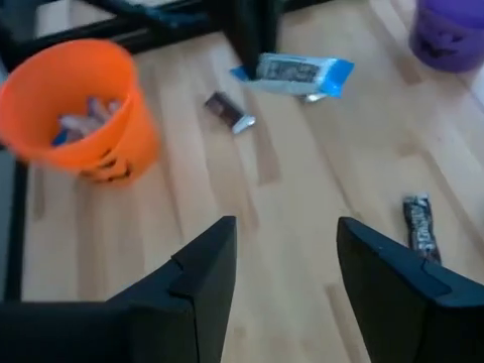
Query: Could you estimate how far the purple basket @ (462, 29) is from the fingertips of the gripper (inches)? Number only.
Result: 15.0
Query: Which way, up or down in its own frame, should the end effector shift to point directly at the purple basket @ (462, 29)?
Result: up
